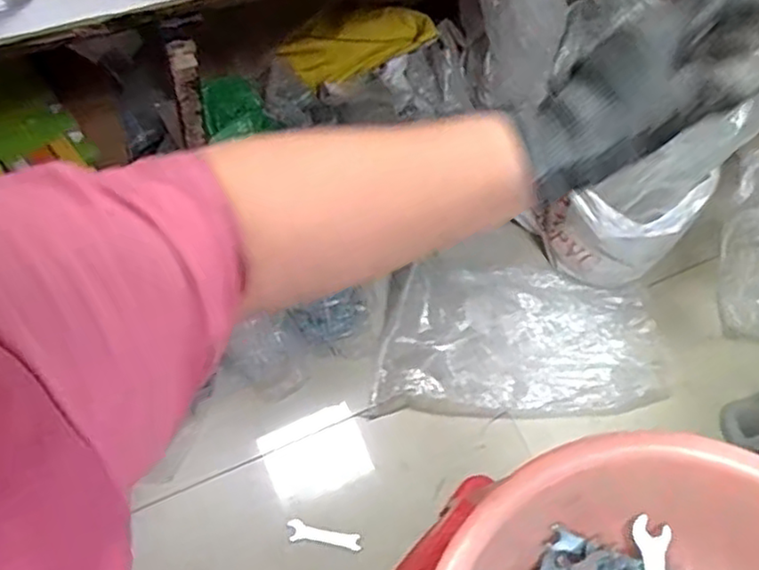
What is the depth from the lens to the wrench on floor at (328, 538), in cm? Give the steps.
Opposite edges: (286, 529), (361, 541)
True span across the view ≈ 11.5 cm
Span in the image = √((361 - 286)² + (541 - 529)²) = 76 px
Focal length ≈ 670 px
Depth = focal length × true span / span in the image = 670 × 11.5 / 76 = 101.4 cm
